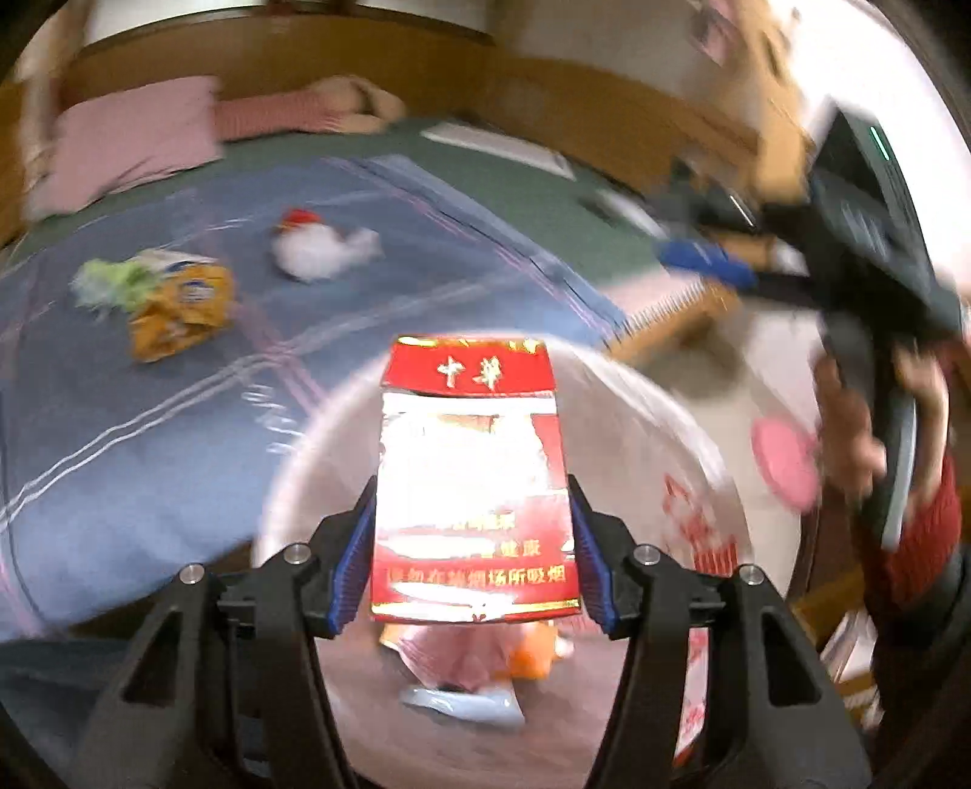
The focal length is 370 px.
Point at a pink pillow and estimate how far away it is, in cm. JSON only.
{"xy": [298, 110], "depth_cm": 81.4}
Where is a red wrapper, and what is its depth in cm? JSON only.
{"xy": [473, 535], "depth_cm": 9.2}
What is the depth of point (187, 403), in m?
0.232
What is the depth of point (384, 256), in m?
0.426
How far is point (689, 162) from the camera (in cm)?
97.0
